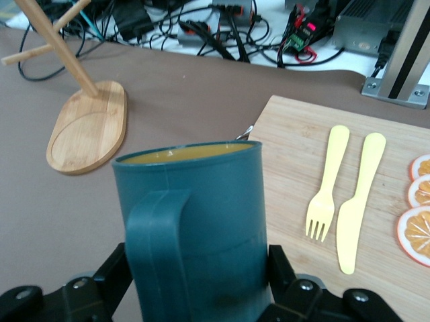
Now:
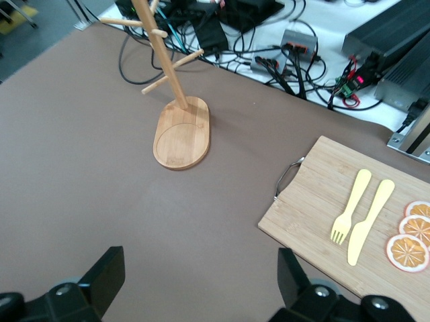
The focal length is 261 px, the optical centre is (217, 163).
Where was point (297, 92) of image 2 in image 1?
[237, 57]
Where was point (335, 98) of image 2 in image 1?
[285, 55]
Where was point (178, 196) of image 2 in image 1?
[76, 210]
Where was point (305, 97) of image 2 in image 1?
[248, 61]
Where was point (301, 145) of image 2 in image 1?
[247, 113]
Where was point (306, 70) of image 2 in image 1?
[246, 33]
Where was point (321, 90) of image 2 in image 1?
[267, 51]
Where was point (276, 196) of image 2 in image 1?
hidden
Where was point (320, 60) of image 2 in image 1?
[261, 19]
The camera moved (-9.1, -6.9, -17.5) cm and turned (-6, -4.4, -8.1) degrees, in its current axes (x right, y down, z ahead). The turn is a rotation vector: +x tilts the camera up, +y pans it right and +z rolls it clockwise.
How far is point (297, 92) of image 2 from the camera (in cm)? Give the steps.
Same point in image 1: (237, 57)
Lens distortion: small
Corrected for the turn = (237, 57) rotated by (6, 4.4, 8.1) degrees = (277, 28)
Disparity in y = 28 - 92 = -64 px
Pixels from centre = 28 - 163 = -135 px
Depth = (focal length · move down - pixels from centre · move ahead) / disparity = (261 · (-6.9) - (-135) · (-17.5)) / (-64) = (-1800.9 - 2362.5) / (-64) = -4163.4 / (-64) = 65.1 cm
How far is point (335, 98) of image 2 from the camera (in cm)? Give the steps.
Same point in image 1: (285, 55)
Lens distortion: small
Corrected for the turn = (285, 55) rotated by (6, 4.4, 8.1) degrees = (329, 31)
Disparity in y = 31 - 98 = -67 px
Pixels from centre = 31 - 163 = -132 px
Depth = (focal length · move down - pixels from centre · move ahead) / disparity = (261 · (-6.9) - (-132) · (-17.5)) / (-67) = (-1800.9 - 2310) / (-67) = -4110.9 / (-67) = 61.4 cm
